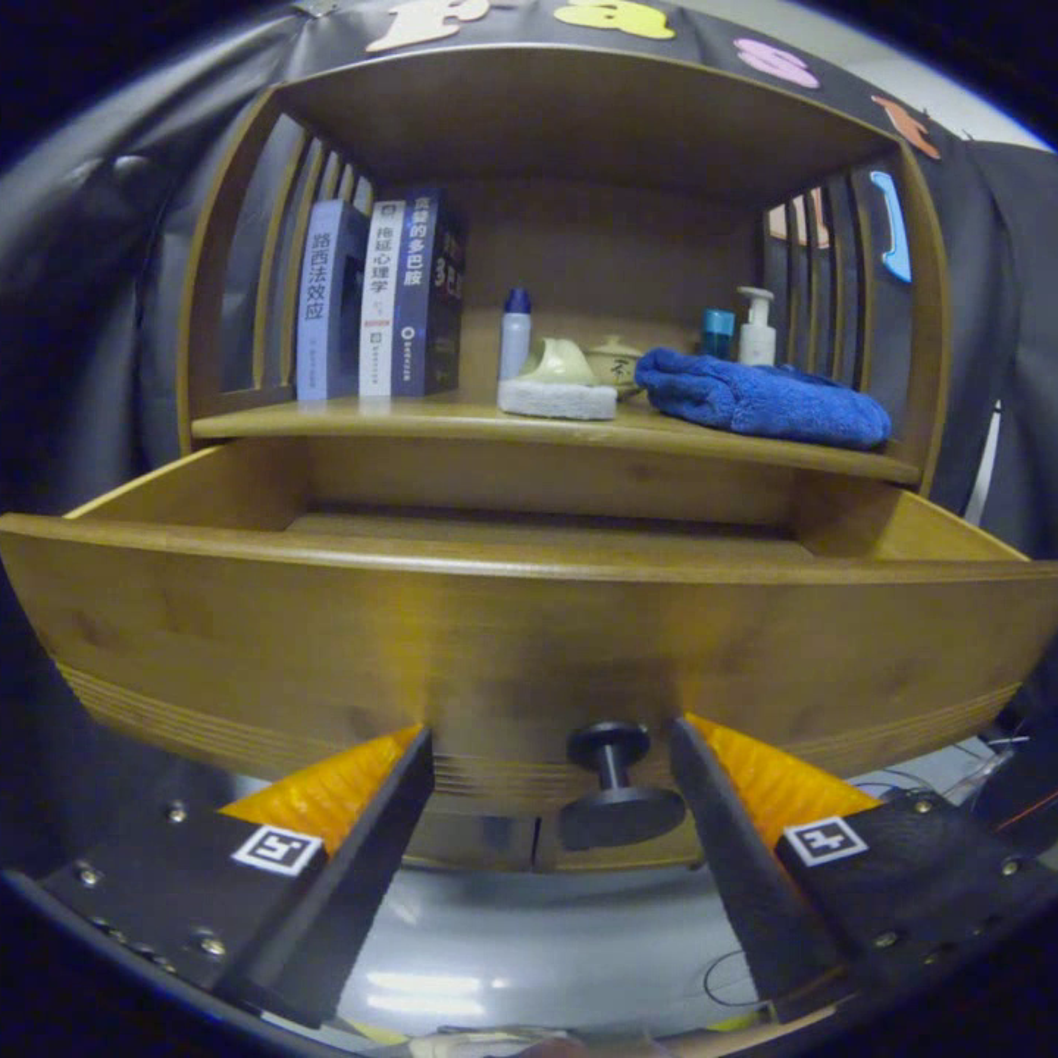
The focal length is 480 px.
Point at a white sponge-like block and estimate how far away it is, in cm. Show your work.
Pixel: (525, 398)
Opposite edges: (498, 396), (616, 404)
Span in the image = sqrt((616 - 498)**2 + (404 - 396)**2) = 118 px
Real span ~ 7.8 cm
Distance from the camera = focal length * real span / span in the image = 480 * 7.8 / 118 = 31.7 cm
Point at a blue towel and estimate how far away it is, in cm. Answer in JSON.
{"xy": [760, 401], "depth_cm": 29.3}
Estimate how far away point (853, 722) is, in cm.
16.2
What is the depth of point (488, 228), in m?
0.501
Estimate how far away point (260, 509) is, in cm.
33.4
